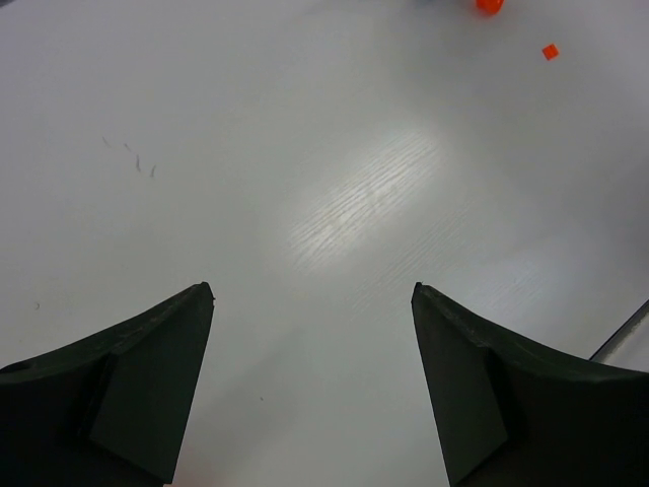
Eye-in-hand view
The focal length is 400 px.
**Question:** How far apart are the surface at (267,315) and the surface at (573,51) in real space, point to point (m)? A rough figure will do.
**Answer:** The distance is about 0.50 m.

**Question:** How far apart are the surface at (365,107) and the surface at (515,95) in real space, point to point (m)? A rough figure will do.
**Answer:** The distance is about 0.19 m.

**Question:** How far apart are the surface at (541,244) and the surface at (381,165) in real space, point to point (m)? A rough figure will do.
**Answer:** The distance is about 0.21 m.

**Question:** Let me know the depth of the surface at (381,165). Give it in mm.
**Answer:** Maybe 449 mm.

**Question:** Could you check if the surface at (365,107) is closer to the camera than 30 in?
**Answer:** yes

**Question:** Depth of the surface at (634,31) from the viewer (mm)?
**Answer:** Close to 518 mm.

